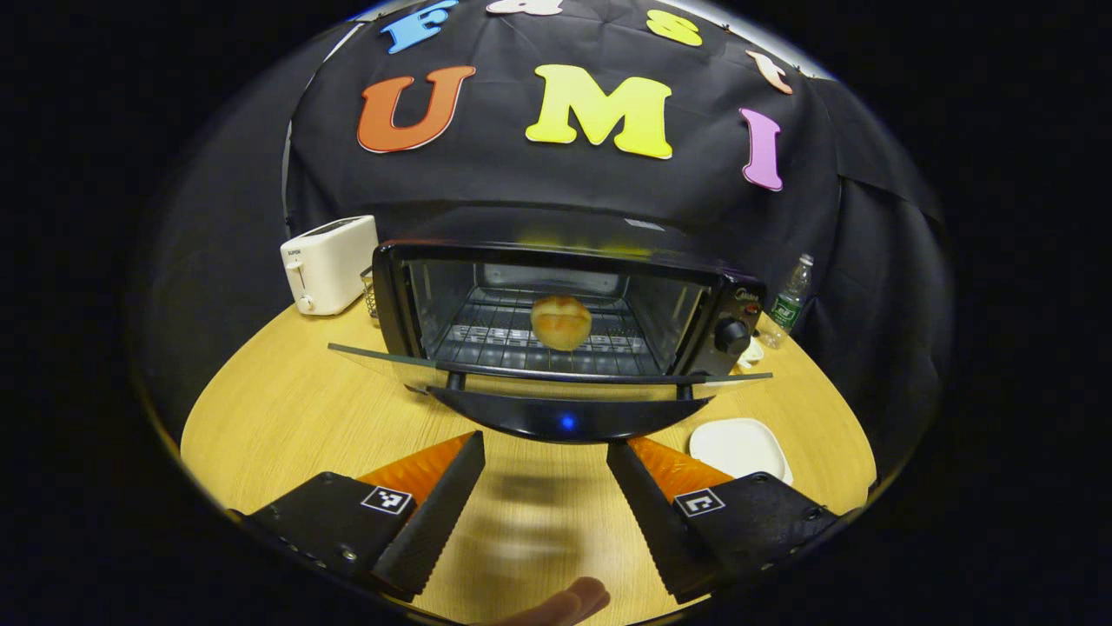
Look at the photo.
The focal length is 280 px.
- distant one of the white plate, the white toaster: white toaster
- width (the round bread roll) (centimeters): 5.9
